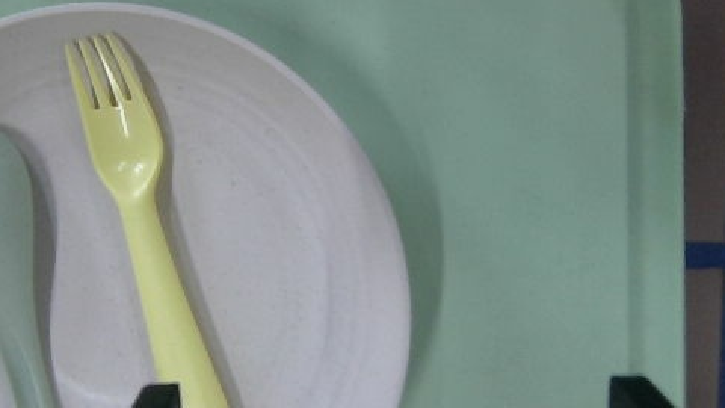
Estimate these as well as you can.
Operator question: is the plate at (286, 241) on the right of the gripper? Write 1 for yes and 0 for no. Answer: 0
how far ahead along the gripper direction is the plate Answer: 9.1 cm in the pointing direction.
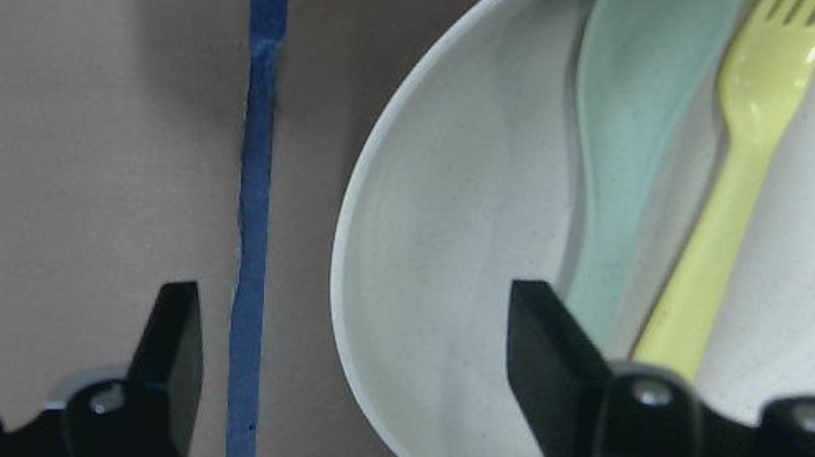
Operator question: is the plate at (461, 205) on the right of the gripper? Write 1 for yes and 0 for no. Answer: 1
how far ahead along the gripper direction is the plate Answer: 7.6 cm in the pointing direction.
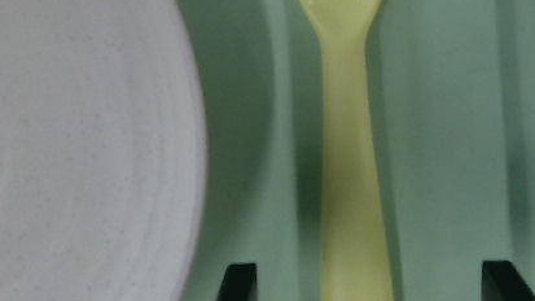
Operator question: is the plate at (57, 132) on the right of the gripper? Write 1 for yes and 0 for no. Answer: 0
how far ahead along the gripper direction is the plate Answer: 2.1 cm in the pointing direction.
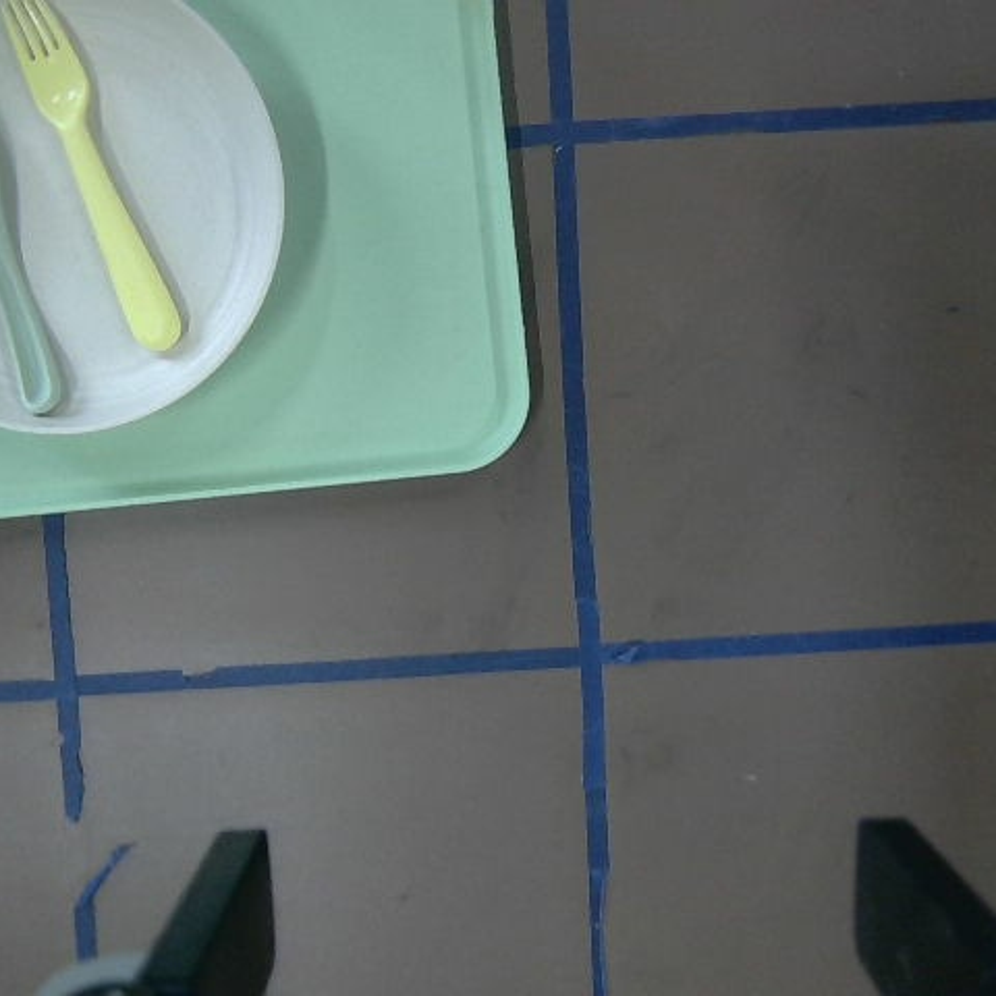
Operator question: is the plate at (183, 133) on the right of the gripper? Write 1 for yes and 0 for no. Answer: 0
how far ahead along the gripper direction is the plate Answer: 29.0 cm in the pointing direction.
